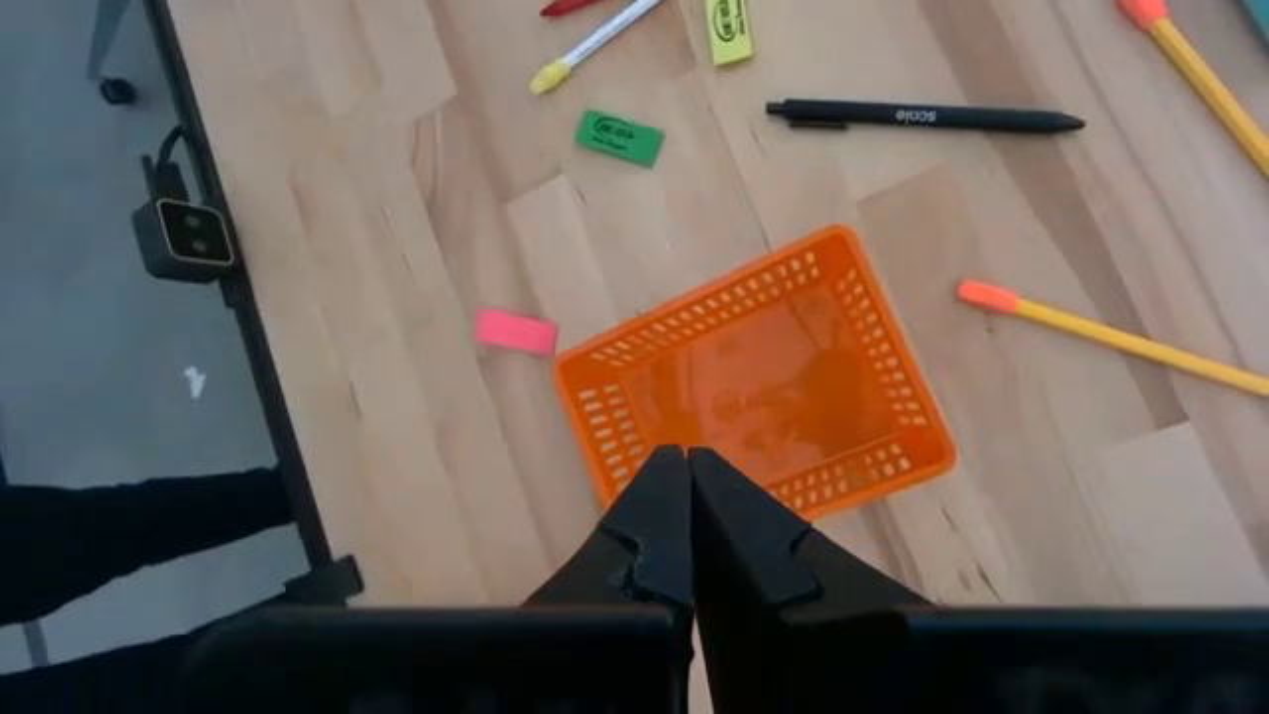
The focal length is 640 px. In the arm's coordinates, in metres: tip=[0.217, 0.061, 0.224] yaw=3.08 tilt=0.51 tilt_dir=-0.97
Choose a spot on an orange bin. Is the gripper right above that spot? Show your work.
Orange bin: at (764, 373)
Going straight down, the gripper lands at: (797, 415)
Offset right in the picture ≈ -0.016 m
Offset up in the picture ≈ 0.022 m
Picture right, in the arm's axes = (cos(yaw), sin(yaw)) = (cos(3.08), sin(3.08)) = (-0.998, 0.062)
Picture up, in the arm's axes = (-sin(yaw), cos(yaw)) = (-0.062, -0.998)
Move = offset right × picture right + offset up × picture up = -0.016 × (-0.998, 0.062) + 0.022 × (-0.062, -0.998) = (0.015, -0.023) m
New position = tip + move = (0.217, 0.061) + (0.015, -0.023) = (0.232, 0.038) m
Length of the move = √(0.015² + (-0.023)²) = 0.027 m
Lined up (within 0.02 m)? 0.027 ≥ 0.02, so no
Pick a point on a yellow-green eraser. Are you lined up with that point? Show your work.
Yellow-green eraser: at (738, 50)
Going straight down, the gripper lands at: (797, 415)
Offset right in the picture ≈ -0.028 m
Offset up in the picture ≈ 0.194 m
Picture right, in the arm's axes = (cos(yaw), sin(yaw)) = (cos(3.08), sin(3.08)) = (-0.998, 0.062)
Picture up, in the arm's axes = (-sin(yaw), cos(yaw)) = (-0.062, -0.998)
Move = offset right × picture right + offset up × picture up = -0.028 × (-0.998, 0.062) + 0.194 × (-0.062, -0.998) = (0.016, -0.195) m
New position = tip + move = (0.217, 0.061) + (0.016, -0.195) = (0.233, -0.134) m
Length of the move = √(0.016² + (-0.195)²) = 0.196 m
Lined up (within 0.02 m)? 0.196 ≥ 0.02, so no
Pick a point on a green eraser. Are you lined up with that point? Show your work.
Green eraser: at (609, 135)
Going straight down, the gripper lands at: (797, 415)
Offset right in the picture ≈ -0.101 m
Offset up in the picture ≈ 0.156 m
Picture right, in the arm's axes = (cos(yaw), sin(yaw)) = (cos(3.08), sin(3.08)) = (-0.998, 0.062)
Picture up, in the arm's axes = (-sin(yaw), cos(yaw)) = (-0.062, -0.998)
Move = offset right × picture right + offset up × picture up = -0.101 × (-0.998, 0.062) + 0.156 × (-0.062, -0.998) = (0.091, -0.162) m
New position = tip + move = (0.217, 0.061) + (0.091, -0.162) = (0.308, -0.101) m
Length of the move = √(0.091² + (-0.162)²) = 0.186 m
Lined up (within 0.02 m)? 0.186 ≥ 0.02, so no
